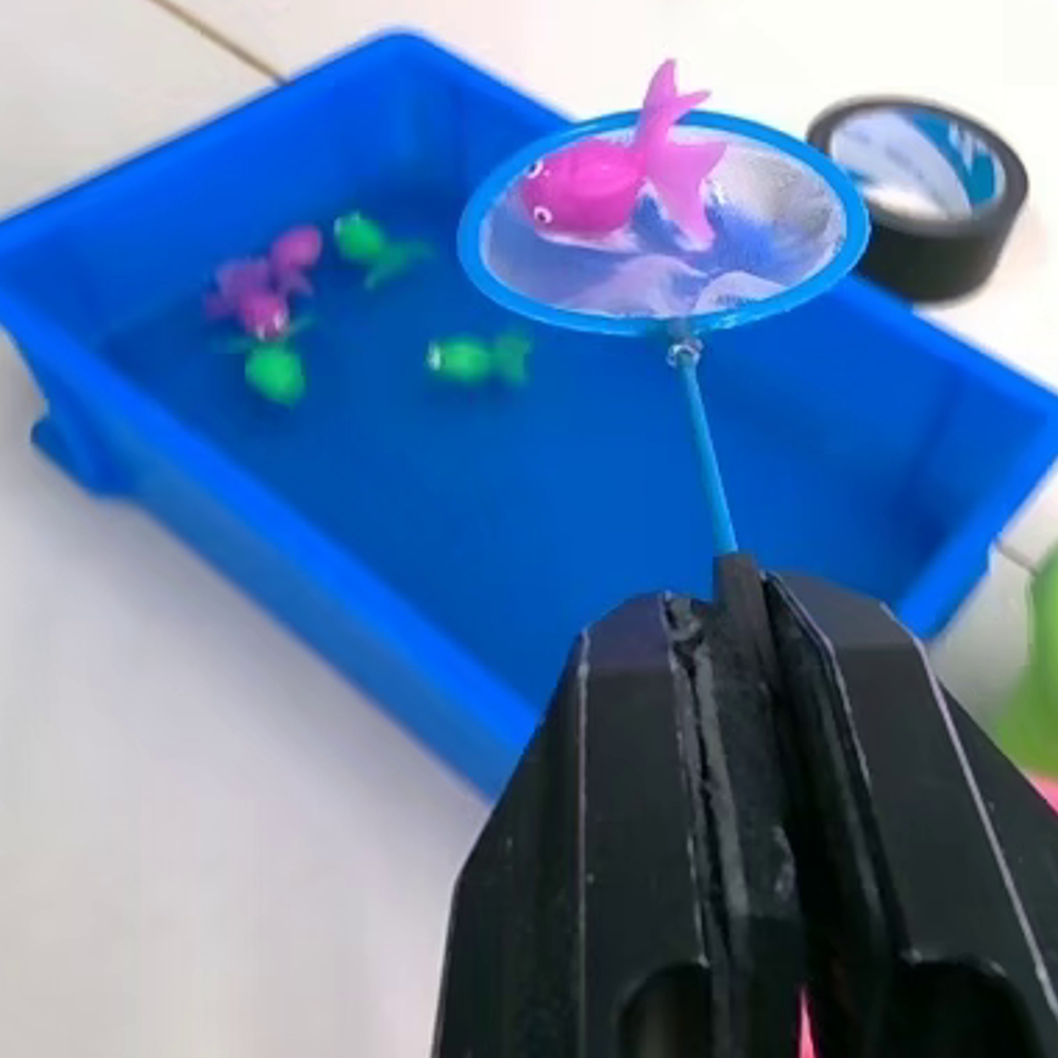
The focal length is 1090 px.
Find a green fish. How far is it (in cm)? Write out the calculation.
Position in the image: (463, 360)
Edge pixels: (427, 359), (524, 359)
Size in pixels = 524 − 427 = 97 px
Physical size ≈ 3.4 cm
Depth = focal length × physical size ÷ size in pixels = 1090 × 3.4 ÷ 97 = 38.2 cm
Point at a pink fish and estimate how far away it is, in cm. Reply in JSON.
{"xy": [580, 193], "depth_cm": 20.9}
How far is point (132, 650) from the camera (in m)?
0.328
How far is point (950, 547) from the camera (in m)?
0.271
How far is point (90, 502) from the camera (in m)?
0.355
